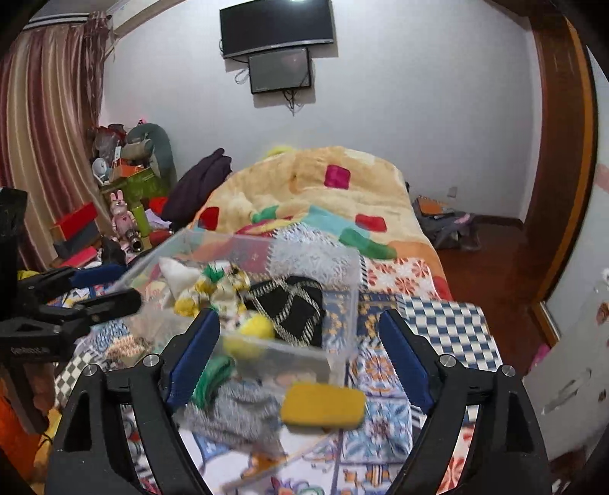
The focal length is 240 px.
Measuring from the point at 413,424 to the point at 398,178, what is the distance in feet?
2.694

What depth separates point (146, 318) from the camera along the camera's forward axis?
0.192 meters

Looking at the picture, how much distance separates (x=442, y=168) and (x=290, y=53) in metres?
1.295

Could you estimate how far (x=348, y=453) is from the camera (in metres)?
0.134

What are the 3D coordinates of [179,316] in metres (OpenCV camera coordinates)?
(-0.106, 0.059, 0.176)

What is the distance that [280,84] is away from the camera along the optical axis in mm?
1218

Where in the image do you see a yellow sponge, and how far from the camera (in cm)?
(324, 404), 14.9 cm

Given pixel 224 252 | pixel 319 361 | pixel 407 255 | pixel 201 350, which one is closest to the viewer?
pixel 201 350

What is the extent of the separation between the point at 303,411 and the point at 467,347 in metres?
0.216

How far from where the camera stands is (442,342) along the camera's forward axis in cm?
23.4

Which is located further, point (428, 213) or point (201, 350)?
point (428, 213)

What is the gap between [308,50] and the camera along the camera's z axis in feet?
3.555

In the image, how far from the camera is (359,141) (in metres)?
1.447

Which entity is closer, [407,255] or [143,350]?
[143,350]

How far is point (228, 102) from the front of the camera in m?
1.365

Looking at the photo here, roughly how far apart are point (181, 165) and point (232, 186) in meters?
1.154

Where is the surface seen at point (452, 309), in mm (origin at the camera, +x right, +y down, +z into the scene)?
(205, 84, 273)

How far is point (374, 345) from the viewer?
0.785 ft

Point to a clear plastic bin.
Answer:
(343, 289)
